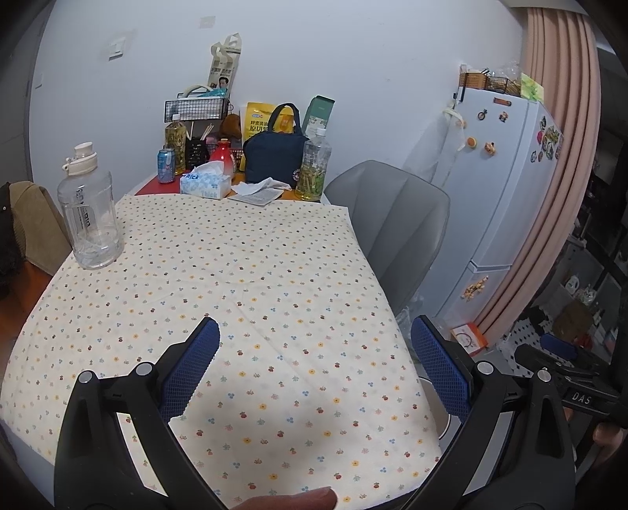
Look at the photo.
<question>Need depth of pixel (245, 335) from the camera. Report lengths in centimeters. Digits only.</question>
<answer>31.1</answer>
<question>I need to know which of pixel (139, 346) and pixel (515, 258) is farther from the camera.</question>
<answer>pixel (515, 258)</answer>
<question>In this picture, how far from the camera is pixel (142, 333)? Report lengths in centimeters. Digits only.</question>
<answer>26.0</answer>
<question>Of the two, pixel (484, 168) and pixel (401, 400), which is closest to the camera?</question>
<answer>pixel (401, 400)</answer>
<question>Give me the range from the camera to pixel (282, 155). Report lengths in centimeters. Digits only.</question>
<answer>73.6</answer>
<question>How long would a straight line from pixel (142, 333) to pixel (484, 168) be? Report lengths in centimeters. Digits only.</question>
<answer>131.3</answer>
